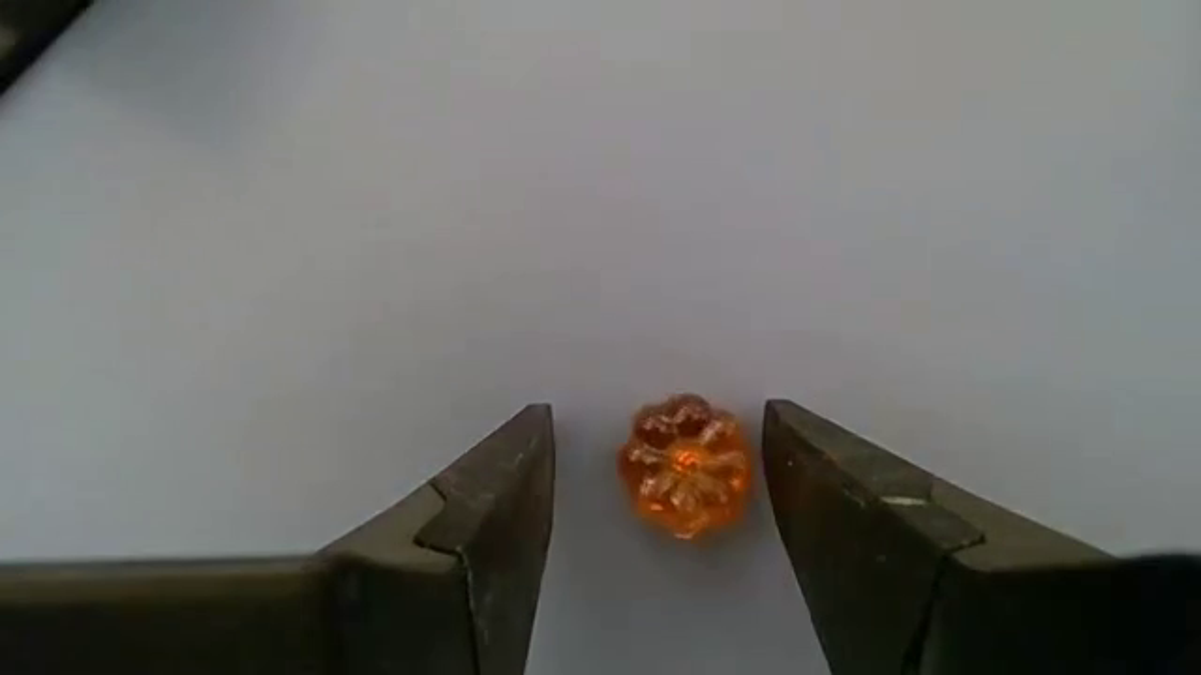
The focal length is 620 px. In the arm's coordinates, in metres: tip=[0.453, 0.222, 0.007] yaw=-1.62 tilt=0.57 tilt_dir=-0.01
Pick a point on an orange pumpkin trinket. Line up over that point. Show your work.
Orange pumpkin trinket: at (685, 465)
Where the gripper would land: (656, 441)
Error right in the picture ≈ 0.004 m
Error up in the picture ≈ -0.005 m
Picture right, in the arm's axes = (cos(yaw), sin(yaw)) = (cos(-1.62), sin(-1.62)) = (-0.049, -0.999)
Picture up, in the arm's axes = (-sin(yaw), cos(yaw)) = (0.999, -0.049)
Move = error right × picture right + error up × picture up = 0.004 × (-0.049, -0.999) + (-0.005) × (0.999, -0.049) = (-0.005, -0.004) m
Goal = tip + move = (0.453, 0.222) + (-0.005, -0.004) = (0.448, 0.218) m
Distance to move = √((-0.005)² + (-0.004)²) = 0.006 m
Lined up to begin with (within 0.02 m)? 0.006 < 0.02, so yes
